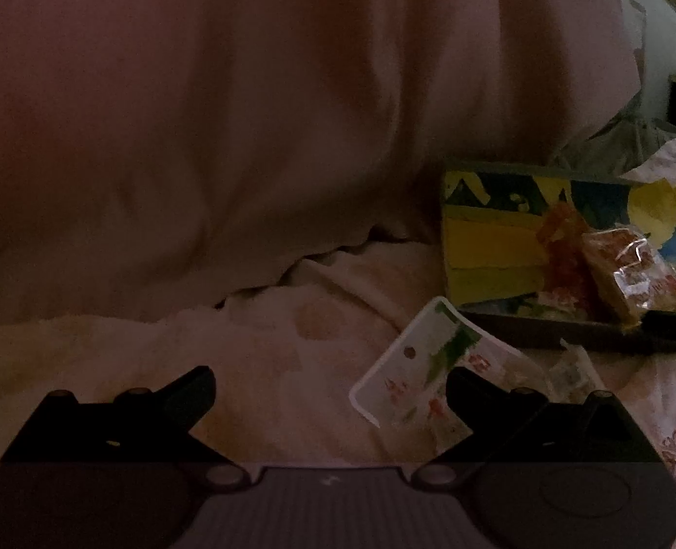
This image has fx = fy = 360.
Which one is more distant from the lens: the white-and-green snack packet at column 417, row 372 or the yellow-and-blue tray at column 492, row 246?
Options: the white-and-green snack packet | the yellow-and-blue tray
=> the yellow-and-blue tray
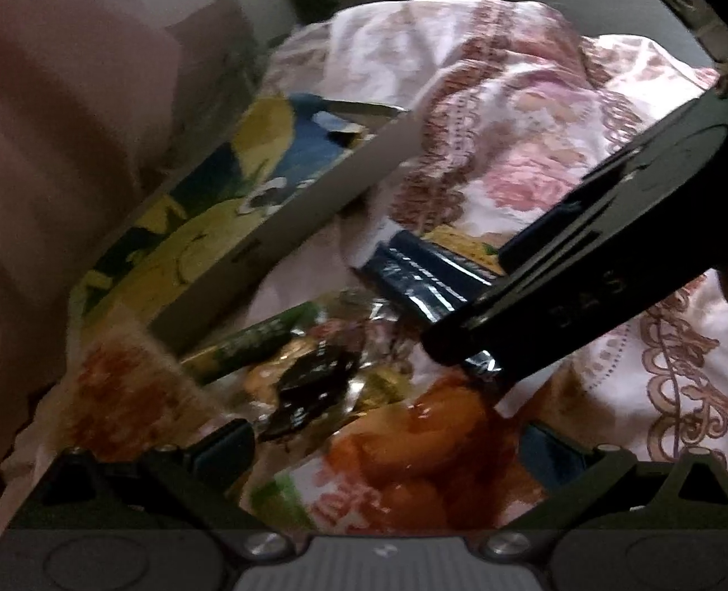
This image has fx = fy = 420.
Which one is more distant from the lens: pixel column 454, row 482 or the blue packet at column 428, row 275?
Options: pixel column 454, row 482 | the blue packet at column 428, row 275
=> the blue packet at column 428, row 275
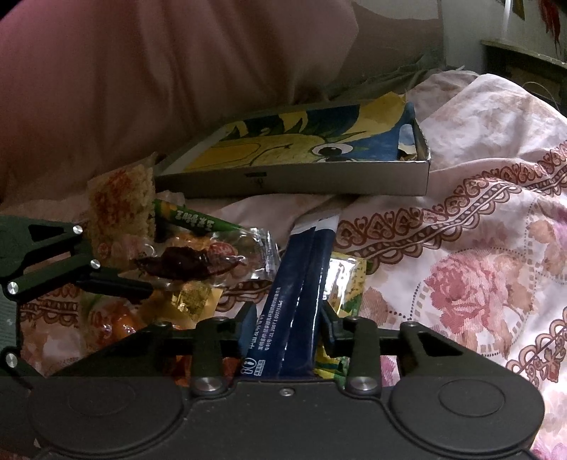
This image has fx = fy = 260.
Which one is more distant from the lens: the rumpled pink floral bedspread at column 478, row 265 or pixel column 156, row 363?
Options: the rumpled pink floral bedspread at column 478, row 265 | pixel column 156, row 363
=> the rumpled pink floral bedspread at column 478, row 265
